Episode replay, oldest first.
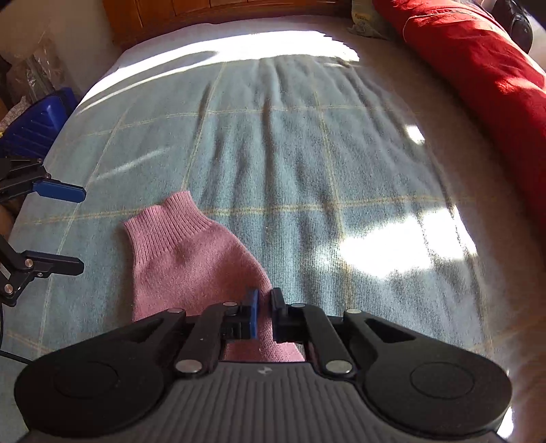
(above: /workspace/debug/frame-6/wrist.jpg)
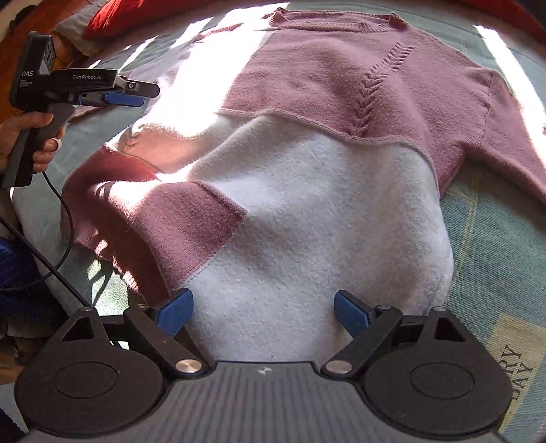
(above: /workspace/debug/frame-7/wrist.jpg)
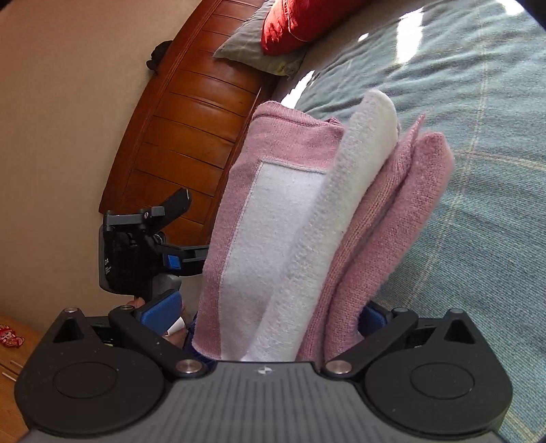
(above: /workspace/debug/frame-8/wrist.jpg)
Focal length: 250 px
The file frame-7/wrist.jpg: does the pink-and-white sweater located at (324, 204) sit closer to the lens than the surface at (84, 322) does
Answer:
No.
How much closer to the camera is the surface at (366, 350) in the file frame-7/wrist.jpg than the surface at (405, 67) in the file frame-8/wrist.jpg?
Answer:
192 mm.
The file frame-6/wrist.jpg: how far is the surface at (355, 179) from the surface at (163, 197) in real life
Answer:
About 189 mm.
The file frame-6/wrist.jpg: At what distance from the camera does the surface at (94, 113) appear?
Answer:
About 357 mm.
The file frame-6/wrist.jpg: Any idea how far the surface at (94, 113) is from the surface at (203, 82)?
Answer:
About 223 mm.
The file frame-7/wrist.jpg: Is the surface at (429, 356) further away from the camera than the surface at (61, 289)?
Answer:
No.
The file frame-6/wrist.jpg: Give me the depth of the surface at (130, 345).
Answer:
About 62 mm.
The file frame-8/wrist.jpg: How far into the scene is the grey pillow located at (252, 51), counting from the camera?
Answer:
About 856 mm.
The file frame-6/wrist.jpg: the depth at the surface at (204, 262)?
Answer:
About 177 mm.
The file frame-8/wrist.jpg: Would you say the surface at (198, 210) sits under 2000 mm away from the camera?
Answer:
Yes.
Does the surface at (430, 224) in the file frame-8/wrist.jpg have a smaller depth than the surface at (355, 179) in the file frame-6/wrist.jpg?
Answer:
Yes.
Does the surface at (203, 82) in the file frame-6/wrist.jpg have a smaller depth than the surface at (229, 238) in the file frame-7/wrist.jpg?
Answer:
No.
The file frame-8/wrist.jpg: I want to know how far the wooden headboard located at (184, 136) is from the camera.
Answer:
About 983 mm.
